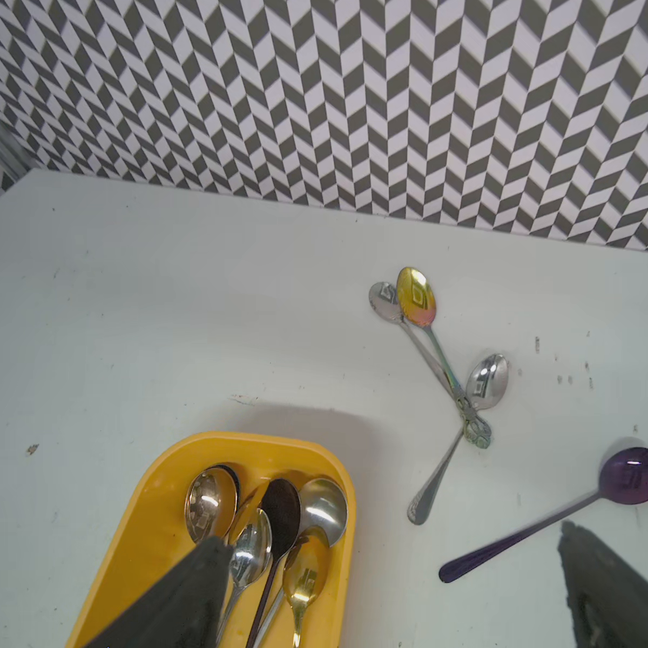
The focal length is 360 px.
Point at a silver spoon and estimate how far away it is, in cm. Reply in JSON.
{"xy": [487, 381], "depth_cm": 36.1}
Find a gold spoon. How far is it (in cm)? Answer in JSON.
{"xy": [308, 561], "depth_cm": 28.4}
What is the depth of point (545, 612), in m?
0.277
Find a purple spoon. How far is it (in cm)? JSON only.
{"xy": [635, 473], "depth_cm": 30.9}
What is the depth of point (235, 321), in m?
0.422
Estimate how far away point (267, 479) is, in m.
0.322
